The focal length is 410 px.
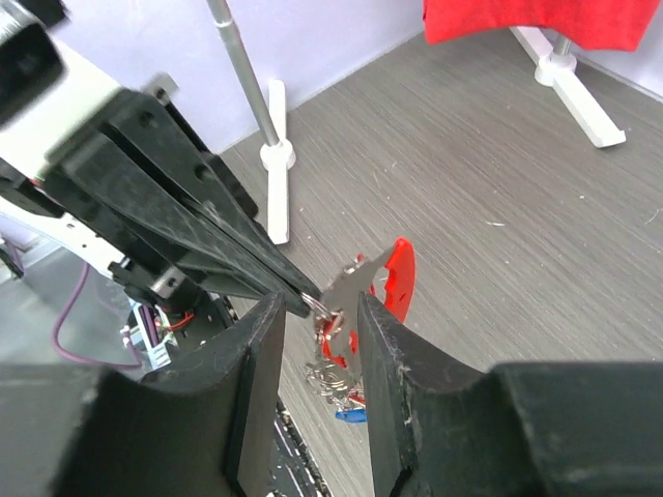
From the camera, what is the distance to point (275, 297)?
0.448 ft

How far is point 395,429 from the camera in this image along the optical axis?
2.66 inches

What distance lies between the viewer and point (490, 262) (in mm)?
540

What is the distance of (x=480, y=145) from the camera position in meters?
0.639

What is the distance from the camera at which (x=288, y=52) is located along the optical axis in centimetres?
76.0

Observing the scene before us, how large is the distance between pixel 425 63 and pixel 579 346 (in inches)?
22.06

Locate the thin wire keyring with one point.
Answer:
(314,301)

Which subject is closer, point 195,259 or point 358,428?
point 195,259

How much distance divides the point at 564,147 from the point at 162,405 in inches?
27.31

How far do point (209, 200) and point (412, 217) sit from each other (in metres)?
0.451

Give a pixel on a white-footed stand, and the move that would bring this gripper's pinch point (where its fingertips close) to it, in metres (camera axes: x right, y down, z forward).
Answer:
(275,135), offset (-0.080, -0.210, 0.511)

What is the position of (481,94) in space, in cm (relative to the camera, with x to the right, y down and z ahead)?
(26.6, -27.1, 69.2)

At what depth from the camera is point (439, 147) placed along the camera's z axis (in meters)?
0.655

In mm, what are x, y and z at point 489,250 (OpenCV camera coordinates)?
(221, -4, 549)

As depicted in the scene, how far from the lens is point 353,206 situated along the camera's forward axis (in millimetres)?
635

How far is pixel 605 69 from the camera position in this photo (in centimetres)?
65.9

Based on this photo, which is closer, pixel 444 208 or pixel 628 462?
pixel 628 462

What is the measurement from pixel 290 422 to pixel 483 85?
626 millimetres

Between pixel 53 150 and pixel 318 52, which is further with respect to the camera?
pixel 318 52
